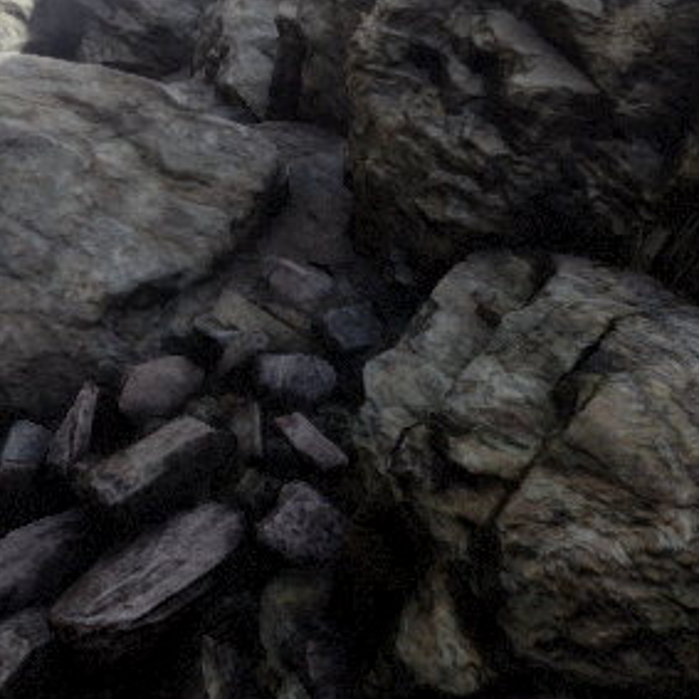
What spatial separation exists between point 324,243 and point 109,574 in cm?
436

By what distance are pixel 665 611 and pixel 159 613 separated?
2.82 m

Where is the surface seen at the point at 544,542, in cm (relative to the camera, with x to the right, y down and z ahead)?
(87, 87, 353)

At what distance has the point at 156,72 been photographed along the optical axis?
649 inches

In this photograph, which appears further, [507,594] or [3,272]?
[3,272]

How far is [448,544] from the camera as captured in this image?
3.78m

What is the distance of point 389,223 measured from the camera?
716cm

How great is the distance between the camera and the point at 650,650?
11.1 feet

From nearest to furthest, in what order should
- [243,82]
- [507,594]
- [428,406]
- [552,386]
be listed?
[507,594] < [552,386] < [428,406] < [243,82]

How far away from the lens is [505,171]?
618 centimetres

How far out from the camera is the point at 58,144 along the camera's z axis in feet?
24.8

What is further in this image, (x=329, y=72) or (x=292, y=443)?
(x=329, y=72)

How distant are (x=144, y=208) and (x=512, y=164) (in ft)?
11.7

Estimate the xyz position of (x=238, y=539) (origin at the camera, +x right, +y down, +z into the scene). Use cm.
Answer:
(-75, 128, 518)

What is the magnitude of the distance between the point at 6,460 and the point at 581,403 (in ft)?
14.1

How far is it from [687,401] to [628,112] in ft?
9.04

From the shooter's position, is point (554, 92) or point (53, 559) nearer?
point (53, 559)

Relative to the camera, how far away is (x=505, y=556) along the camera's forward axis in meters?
3.57

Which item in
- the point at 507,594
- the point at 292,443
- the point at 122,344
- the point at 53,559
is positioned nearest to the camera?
the point at 507,594

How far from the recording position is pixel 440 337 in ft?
17.1

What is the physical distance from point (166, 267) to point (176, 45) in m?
10.5

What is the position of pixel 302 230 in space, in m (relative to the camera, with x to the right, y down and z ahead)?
(-0.51, -1.22, 8.32)

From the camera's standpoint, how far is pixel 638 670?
338 centimetres
